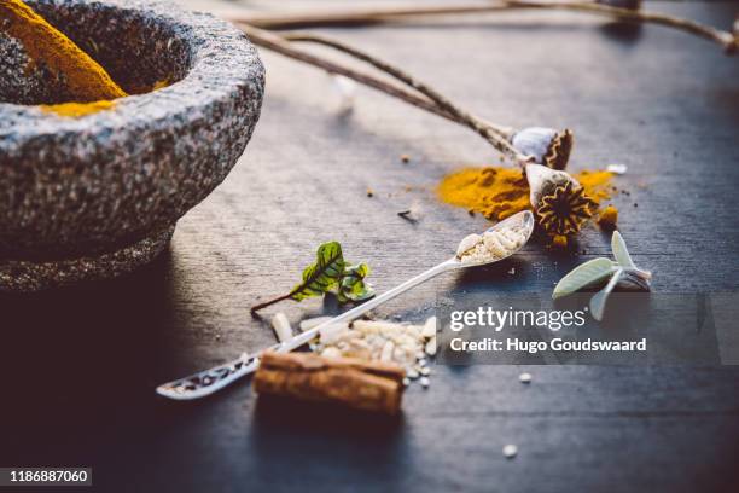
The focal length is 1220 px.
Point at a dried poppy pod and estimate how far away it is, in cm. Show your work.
Position in the image: (558, 201)
Edge pixels: (530, 164), (579, 231)
Apparent size = sqrt((579 - 530)**2 + (231 - 164)**2) = 83 px
Actual size ~ 2.8 cm
Depth = focal length * actual size / apparent size = 1220 * 2.8 / 83 = 41.2 cm
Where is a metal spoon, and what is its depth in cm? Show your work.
Position in the image: (251, 363)
Edge pixels: (164, 395), (530, 225)
Apparent size = sqrt((530 - 164)**2 + (395 - 225)**2) = 404 px
Actual size ~ 11.8 cm
Depth = focal length * actual size / apparent size = 1220 * 11.8 / 404 = 35.6 cm
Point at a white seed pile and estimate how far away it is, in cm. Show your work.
Position in the image: (383, 344)
Edge pixels: (319, 336), (435, 351)
Apparent size = sqrt((435 - 319)**2 + (351 - 336)**2) = 117 px
Actual size ~ 3.6 cm
Depth = focal length * actual size / apparent size = 1220 * 3.6 / 117 = 37.5 cm
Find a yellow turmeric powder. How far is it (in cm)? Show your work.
Position in the image: (506, 190)
Edge pixels: (437, 192), (609, 185)
Apparent size = sqrt((609 - 437)**2 + (192 - 185)**2) = 172 px
Actual size ~ 6.4 cm
Depth = focal length * actual size / apparent size = 1220 * 6.4 / 172 = 45.4 cm
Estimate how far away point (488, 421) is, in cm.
34.6
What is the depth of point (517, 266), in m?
0.411
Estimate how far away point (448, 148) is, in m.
0.496
